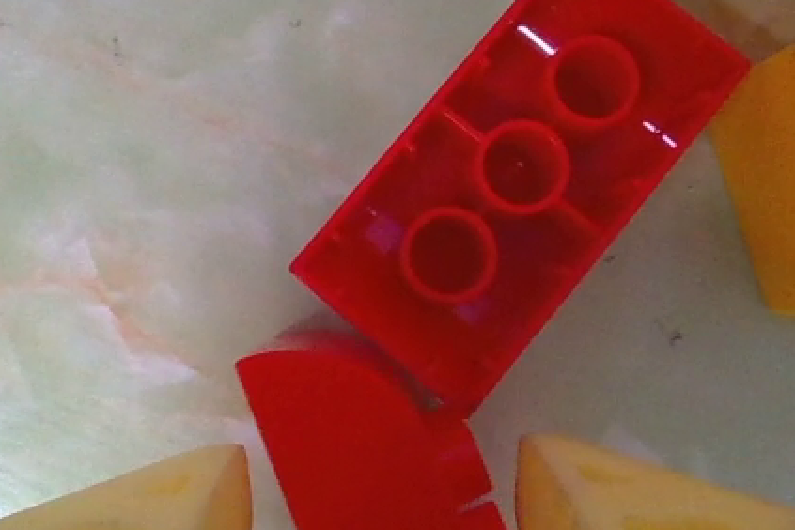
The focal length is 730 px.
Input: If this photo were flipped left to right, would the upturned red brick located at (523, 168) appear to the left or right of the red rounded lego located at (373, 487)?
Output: left
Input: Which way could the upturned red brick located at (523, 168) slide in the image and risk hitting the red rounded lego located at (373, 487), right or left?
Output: left
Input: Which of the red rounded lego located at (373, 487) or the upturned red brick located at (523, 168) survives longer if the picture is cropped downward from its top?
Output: the red rounded lego
